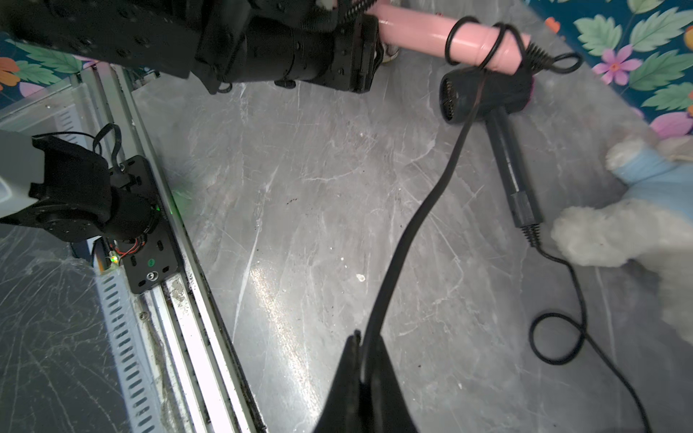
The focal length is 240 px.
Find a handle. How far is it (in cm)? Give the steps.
Position in the image: (525, 212)
Opposite edges: (492, 109), (529, 224)
Size in pixels = sqrt((529 - 492)^2 + (224 - 109)^2) = 121 px
True size: about 16.3 cm
Distance from the camera = focal length * true size / size in pixels = 240 * 16.3 / 121 = 32.3 cm
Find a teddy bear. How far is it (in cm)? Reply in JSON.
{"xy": [641, 229], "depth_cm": 28.0}
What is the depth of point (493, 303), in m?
0.333
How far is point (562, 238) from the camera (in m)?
0.300
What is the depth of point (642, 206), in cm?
29.3
